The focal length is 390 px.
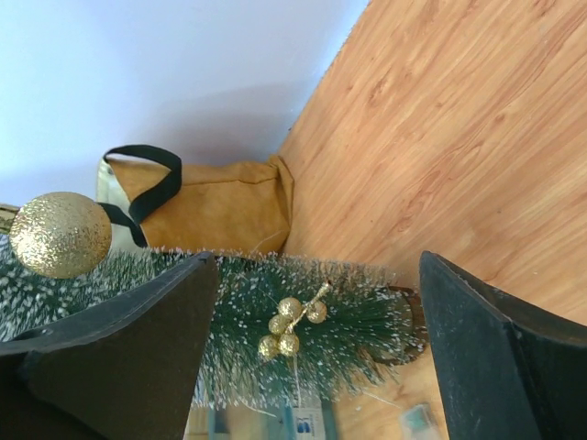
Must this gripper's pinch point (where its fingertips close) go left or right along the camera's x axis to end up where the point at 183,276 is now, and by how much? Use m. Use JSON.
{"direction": "left", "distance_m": 0.036}

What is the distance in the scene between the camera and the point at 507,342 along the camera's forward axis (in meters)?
0.075

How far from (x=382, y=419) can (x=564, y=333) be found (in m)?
0.406

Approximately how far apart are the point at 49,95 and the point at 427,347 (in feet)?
2.208

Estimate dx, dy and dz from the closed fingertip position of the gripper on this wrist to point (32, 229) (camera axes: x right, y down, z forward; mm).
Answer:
(-110, -13, 17)

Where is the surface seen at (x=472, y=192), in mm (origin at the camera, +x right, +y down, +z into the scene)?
(173, -27, 370)

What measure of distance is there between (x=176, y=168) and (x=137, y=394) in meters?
0.546

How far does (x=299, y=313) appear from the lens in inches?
9.54

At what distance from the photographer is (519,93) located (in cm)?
34.2

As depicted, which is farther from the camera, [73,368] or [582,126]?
[582,126]

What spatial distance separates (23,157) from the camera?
731 mm

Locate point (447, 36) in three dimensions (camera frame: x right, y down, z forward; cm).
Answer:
(17.4, -20.9, 43.3)

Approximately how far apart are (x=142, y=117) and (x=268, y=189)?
0.838 ft

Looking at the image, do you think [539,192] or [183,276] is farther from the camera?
[539,192]

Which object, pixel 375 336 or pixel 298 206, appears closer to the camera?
pixel 375 336

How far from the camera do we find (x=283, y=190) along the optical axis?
70.6 centimetres

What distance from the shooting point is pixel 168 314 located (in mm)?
106

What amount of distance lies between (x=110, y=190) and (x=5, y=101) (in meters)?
0.209

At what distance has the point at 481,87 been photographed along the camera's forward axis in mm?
379

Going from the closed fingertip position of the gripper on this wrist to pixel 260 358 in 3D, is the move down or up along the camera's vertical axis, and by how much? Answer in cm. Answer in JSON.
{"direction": "down", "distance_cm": 7.3}

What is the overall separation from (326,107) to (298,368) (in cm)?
46.6

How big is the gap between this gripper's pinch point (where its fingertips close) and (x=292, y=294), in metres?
0.129

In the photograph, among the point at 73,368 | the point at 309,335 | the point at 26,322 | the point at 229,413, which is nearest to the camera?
the point at 73,368

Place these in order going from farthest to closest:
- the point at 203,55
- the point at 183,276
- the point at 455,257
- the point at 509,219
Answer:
the point at 203,55 → the point at 455,257 → the point at 509,219 → the point at 183,276

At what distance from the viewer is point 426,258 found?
0.137 metres

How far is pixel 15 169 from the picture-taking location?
2.459ft

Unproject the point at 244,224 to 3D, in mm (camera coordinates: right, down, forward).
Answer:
(-78, 7, 641)
